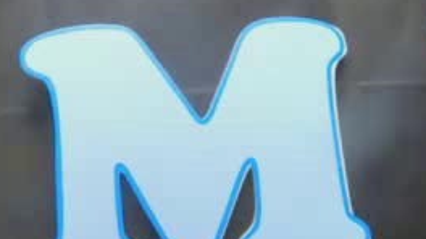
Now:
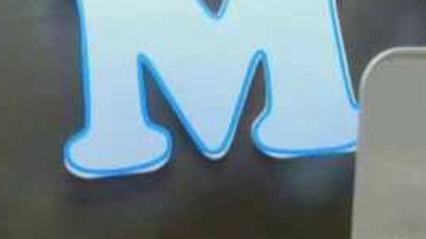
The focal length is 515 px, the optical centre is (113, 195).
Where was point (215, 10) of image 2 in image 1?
[202, 112]
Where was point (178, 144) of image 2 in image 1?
out of view
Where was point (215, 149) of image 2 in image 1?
out of view
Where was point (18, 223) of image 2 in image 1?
out of view
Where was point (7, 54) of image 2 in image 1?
out of view
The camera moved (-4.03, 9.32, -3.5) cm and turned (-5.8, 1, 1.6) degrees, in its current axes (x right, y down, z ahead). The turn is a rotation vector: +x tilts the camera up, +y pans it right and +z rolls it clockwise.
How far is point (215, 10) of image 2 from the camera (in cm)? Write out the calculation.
Same point in image 1: (202, 112)
Lens distortion: too large to triangulate
Estimated depth ~ 62.1 cm
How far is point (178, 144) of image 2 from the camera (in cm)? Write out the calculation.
Same point in image 1: out of view, so can't triangulate
Estimated depth ~ 65.5 cm
